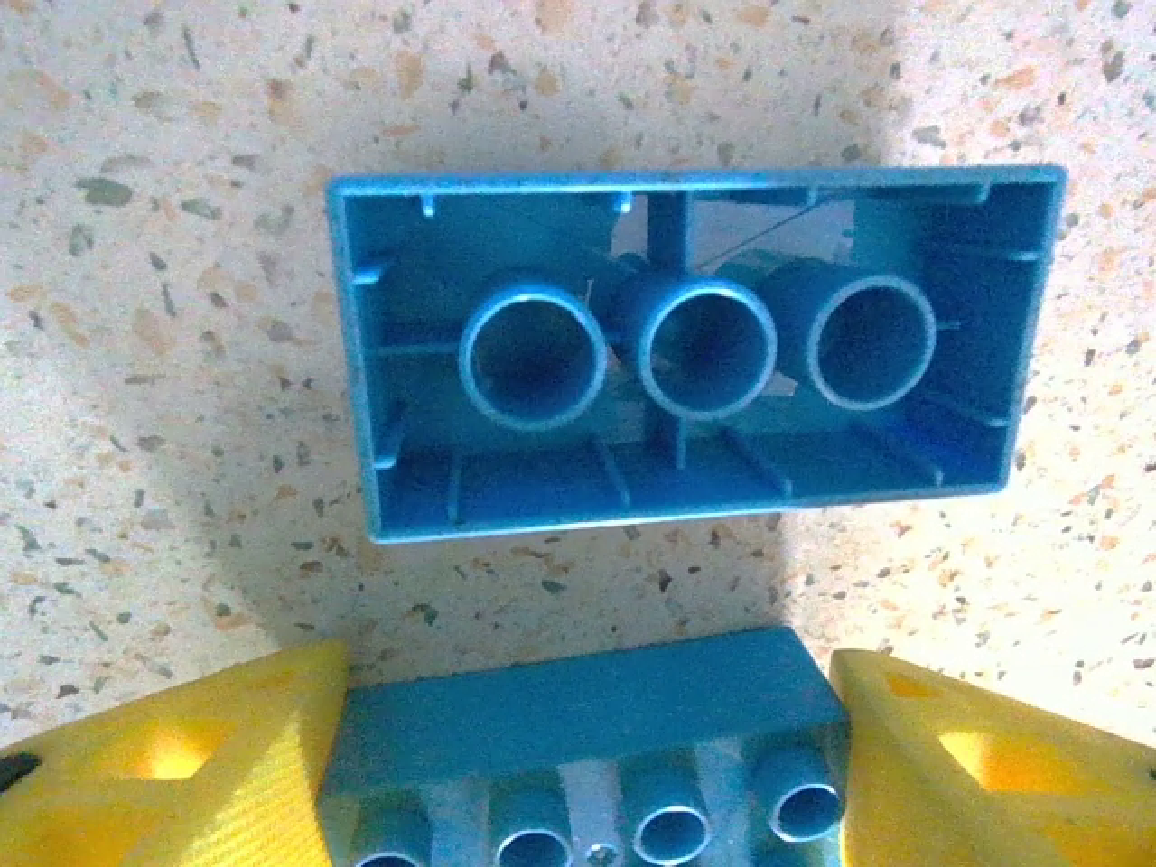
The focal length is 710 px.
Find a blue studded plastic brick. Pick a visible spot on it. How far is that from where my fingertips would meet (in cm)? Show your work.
Where the fingertips would meet: at (587, 690), depth ≈ 9.3 cm
Blue studded plastic brick: at (672, 342), depth ≈ 8.1 cm
Ahead = object depth - fingertip depth = 8.1 - 9.3 = -1.2 cm
Right of the fingertips ≈ 1.0 cm
Down from the fingertips ≈ -4.5 cm
Straight-line distance = √(ahead² + right² + down²) = √((-1.2)² + 1.0² + (-4.5)²) = 4.8 cm
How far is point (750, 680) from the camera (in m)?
0.091
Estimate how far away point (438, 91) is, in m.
0.074
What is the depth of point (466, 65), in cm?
7.4
